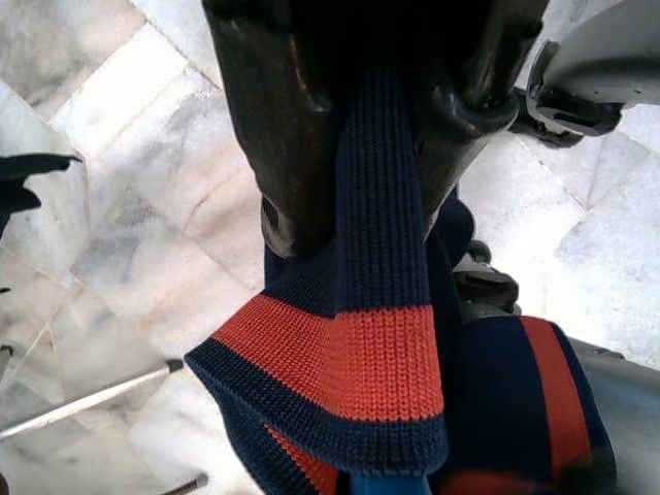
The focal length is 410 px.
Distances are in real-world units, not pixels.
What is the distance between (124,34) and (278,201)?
905 millimetres

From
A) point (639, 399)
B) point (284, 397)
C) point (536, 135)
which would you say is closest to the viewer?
point (284, 397)

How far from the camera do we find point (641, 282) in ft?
2.44

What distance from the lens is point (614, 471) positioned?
0.12m

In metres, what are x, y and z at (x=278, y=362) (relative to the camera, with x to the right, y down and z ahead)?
(-0.009, 0.019, 0.074)

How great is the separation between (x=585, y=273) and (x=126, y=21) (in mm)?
981

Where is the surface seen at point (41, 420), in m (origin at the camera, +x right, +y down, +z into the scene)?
(-0.530, 0.310, 0.764)

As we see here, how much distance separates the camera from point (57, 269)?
2.969 feet

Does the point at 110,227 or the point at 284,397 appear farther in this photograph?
the point at 110,227

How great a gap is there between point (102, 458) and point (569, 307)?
1.11 m

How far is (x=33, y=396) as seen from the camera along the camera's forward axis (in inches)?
39.09

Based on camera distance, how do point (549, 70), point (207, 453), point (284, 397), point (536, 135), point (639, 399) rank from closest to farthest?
point (284, 397), point (639, 399), point (549, 70), point (536, 135), point (207, 453)

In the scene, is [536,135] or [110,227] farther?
[110,227]

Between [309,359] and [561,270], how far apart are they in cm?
81.0

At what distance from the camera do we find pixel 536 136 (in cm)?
68.7

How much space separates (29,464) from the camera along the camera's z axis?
104.5 cm

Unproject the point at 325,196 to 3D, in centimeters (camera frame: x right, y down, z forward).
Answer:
(0.0, -1.0, 7.1)

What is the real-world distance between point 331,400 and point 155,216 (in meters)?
0.87

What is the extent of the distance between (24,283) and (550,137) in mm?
1103

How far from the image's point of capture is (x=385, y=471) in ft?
0.18

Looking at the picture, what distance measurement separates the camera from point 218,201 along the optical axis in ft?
2.74

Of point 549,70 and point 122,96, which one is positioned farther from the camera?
point 122,96

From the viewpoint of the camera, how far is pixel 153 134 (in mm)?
820
